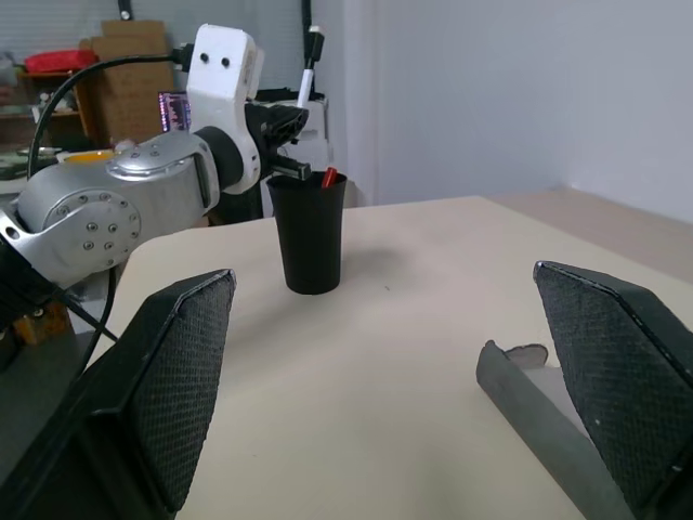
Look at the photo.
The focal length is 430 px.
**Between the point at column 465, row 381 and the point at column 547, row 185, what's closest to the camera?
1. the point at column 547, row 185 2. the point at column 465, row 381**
2

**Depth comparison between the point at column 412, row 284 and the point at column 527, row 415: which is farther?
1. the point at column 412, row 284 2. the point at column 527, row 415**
1

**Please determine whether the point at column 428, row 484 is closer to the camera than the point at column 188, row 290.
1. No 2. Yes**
1

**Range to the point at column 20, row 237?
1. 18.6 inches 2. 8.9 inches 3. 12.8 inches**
2

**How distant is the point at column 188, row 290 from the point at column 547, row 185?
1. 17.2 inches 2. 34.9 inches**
2

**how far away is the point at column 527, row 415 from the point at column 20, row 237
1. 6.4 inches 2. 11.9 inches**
2

